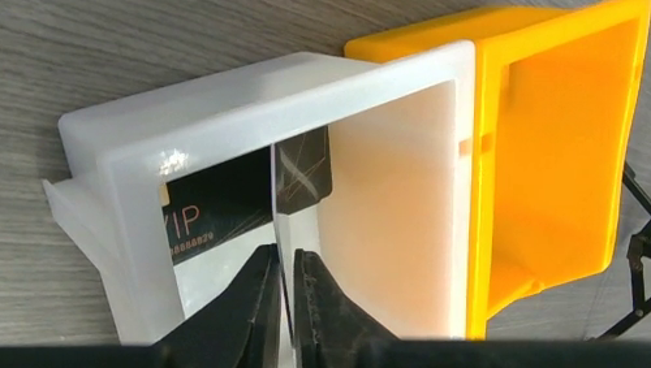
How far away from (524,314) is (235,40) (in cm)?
32.9

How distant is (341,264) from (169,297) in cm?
13.3

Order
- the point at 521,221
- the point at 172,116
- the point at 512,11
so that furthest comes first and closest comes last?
the point at 521,221, the point at 512,11, the point at 172,116

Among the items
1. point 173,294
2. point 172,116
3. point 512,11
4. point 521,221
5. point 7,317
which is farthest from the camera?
point 521,221

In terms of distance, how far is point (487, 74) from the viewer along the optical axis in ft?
0.603

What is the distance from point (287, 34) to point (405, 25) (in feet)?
0.209

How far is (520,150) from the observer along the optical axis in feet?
1.022

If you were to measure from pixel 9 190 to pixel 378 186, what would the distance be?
129 millimetres

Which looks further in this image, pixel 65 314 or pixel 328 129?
pixel 328 129

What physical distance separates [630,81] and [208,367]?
9.83 inches

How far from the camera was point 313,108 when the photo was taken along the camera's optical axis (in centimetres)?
14.4

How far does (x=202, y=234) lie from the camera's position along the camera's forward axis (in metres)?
0.198

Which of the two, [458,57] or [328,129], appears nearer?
[458,57]

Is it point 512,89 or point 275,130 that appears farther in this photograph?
point 512,89

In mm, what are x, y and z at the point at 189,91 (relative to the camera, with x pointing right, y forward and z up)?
(-45, 183, 30)

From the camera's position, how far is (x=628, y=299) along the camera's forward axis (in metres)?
0.577

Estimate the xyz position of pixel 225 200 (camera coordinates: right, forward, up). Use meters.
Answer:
(-0.036, 0.200, -0.006)

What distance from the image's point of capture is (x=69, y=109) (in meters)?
0.179

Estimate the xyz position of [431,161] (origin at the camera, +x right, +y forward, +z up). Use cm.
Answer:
(3.6, 19.4, 0.8)

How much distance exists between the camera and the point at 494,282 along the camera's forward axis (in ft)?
1.052

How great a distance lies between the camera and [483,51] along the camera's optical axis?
18.1cm

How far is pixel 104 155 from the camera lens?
113 mm

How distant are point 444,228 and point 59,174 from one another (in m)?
0.134
